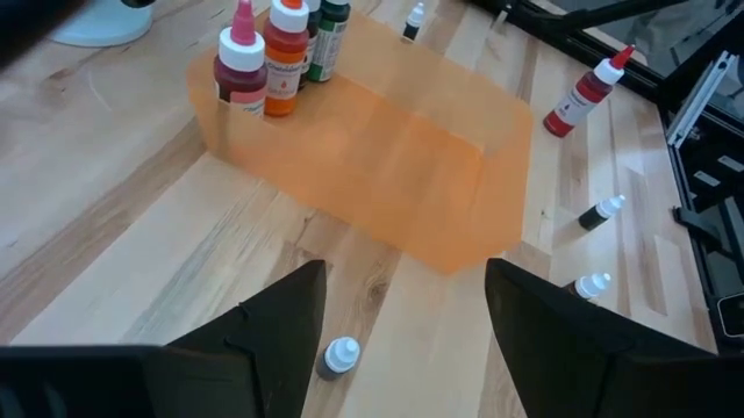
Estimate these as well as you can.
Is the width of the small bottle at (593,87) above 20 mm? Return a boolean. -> true
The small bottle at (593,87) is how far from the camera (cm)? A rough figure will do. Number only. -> 42
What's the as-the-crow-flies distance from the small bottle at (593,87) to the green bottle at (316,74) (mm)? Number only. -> 311
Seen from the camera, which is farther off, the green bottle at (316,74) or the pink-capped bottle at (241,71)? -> green bottle
